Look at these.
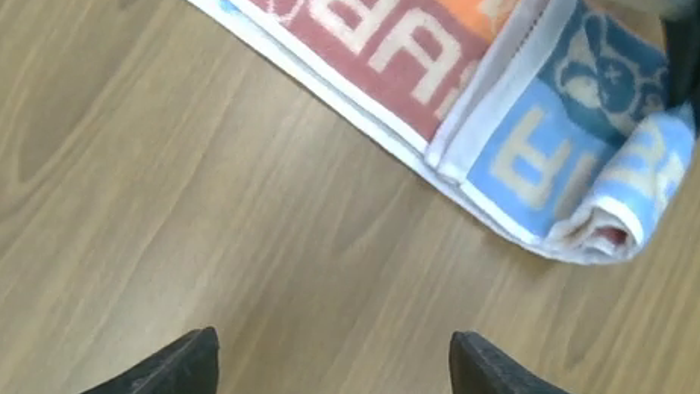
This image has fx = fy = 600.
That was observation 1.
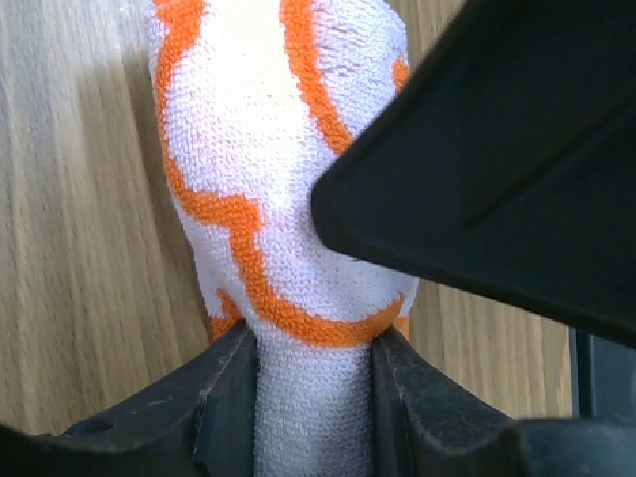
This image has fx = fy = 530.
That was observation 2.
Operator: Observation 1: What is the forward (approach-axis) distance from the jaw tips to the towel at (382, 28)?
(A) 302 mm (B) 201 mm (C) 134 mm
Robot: (B)
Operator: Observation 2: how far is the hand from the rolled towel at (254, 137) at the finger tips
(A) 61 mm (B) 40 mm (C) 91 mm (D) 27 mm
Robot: (A)
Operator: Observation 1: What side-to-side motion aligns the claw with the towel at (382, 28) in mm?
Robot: 20 mm right
